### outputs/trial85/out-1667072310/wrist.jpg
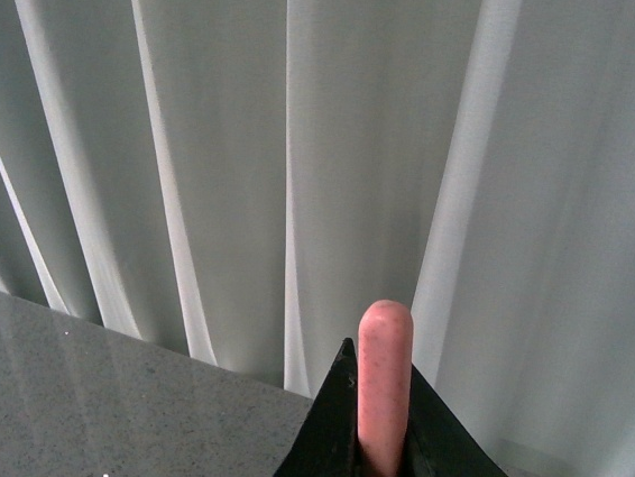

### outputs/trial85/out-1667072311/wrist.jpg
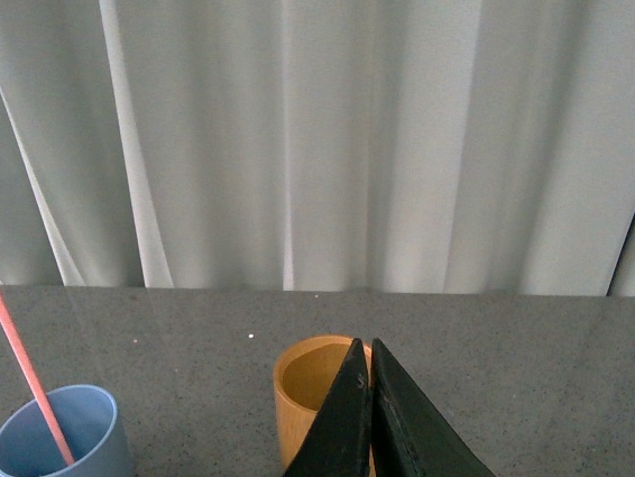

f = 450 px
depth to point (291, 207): 56.3 centimeters
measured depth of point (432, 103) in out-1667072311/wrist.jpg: 49.8 centimeters
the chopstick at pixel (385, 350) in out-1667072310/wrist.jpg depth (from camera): 7.0 centimeters
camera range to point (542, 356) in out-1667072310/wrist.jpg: 40.2 centimeters
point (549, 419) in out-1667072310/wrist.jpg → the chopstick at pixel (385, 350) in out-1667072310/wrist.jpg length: 45.4 centimeters
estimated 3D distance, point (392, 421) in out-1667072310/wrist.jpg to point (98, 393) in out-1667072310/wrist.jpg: 55.2 centimeters
